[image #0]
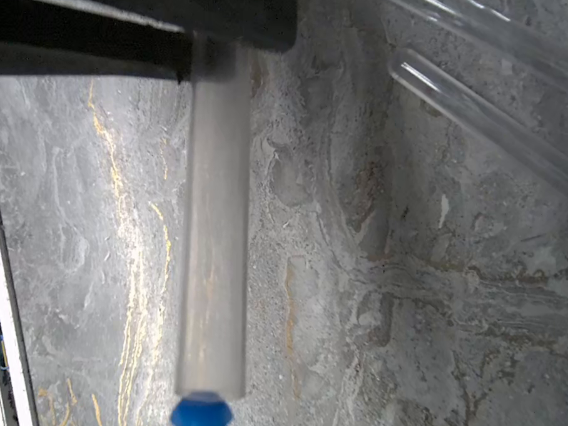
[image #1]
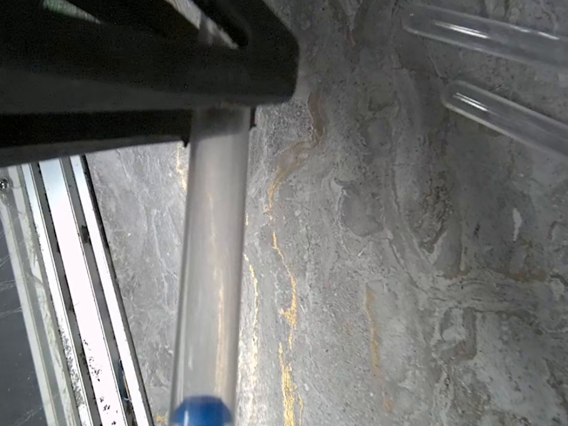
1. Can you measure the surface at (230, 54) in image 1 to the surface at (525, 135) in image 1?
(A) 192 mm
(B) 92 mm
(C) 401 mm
A
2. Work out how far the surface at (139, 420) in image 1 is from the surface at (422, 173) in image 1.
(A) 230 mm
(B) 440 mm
A
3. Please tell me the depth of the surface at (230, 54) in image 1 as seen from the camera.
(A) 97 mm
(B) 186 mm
A
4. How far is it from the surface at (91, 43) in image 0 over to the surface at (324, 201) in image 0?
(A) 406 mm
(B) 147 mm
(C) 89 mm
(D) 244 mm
B
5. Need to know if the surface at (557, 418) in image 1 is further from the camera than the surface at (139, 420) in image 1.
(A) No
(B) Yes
A
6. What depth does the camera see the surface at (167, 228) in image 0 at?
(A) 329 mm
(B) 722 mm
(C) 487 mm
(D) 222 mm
D
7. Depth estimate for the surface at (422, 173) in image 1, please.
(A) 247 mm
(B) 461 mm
A
